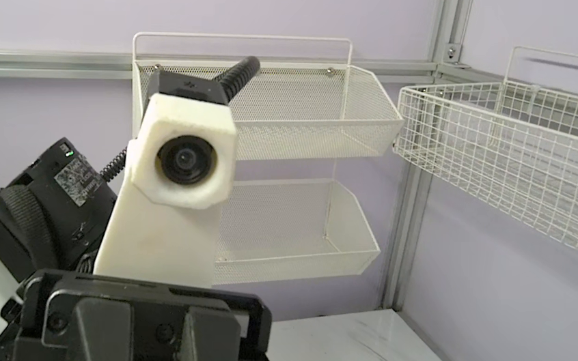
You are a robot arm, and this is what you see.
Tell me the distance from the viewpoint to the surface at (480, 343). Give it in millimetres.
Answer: 766 mm.
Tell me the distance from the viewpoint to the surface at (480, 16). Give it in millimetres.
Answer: 725 mm.
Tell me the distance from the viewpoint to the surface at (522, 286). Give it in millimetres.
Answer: 699 mm.
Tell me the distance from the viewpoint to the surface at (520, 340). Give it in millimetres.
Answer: 706 mm.
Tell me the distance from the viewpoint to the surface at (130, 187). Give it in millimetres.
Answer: 161 mm.
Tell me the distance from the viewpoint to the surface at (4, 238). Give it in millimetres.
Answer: 225 mm.
